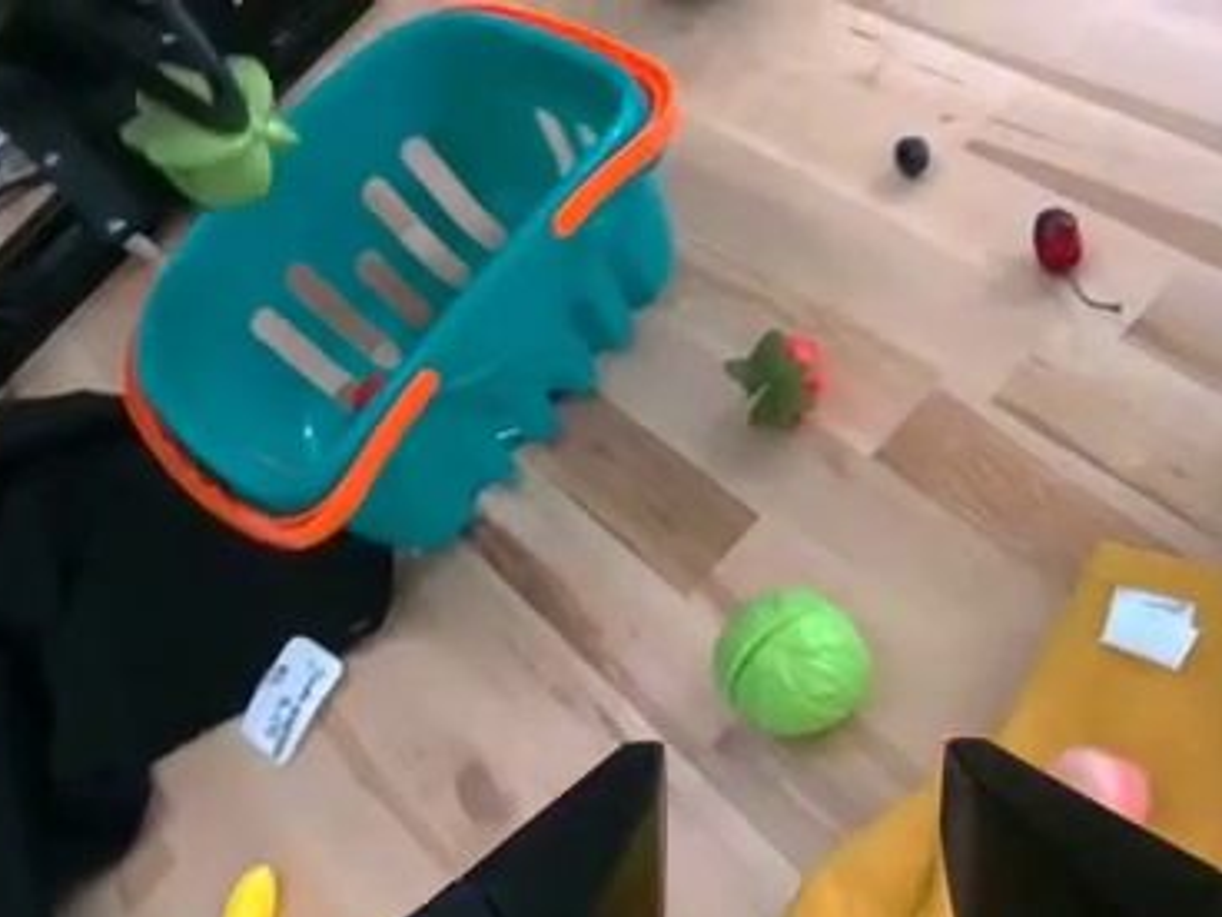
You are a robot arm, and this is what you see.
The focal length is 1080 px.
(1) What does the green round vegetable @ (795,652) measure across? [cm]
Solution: Approx. 4.8 cm
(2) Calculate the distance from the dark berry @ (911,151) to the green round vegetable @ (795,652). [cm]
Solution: Approx. 24.0 cm
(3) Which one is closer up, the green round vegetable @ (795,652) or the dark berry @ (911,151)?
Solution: The green round vegetable
